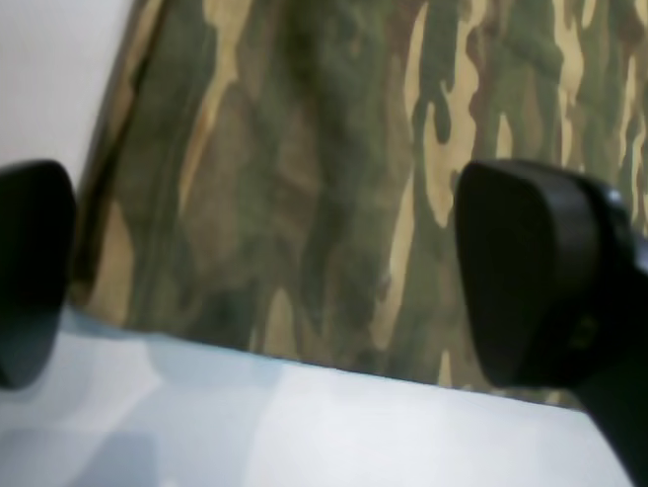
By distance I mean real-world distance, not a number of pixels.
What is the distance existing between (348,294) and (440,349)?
0.038 m

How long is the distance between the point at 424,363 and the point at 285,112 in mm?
84

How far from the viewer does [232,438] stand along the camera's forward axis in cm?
12.7

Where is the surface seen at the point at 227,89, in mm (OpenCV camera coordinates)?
(-24, -38, 128)

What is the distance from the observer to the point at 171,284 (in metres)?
0.119

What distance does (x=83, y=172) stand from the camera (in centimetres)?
10.7

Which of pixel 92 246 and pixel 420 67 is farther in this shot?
pixel 420 67

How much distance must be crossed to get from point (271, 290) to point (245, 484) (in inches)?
1.83

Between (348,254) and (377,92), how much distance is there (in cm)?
5.0

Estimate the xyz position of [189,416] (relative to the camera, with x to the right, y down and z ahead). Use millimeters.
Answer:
(-31, 39, 122)

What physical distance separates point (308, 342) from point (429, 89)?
0.302ft

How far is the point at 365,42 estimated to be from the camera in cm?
15.9

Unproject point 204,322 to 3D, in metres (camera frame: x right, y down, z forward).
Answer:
(-0.028, 0.018, 0.124)

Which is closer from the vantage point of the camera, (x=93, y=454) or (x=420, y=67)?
(x=93, y=454)

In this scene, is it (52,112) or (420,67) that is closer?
(52,112)

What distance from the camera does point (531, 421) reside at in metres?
0.193

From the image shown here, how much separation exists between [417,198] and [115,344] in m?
0.098

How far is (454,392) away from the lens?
0.171 meters

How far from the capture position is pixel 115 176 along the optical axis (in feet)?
0.364

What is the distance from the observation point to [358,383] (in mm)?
150

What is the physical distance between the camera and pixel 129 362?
11.4 centimetres
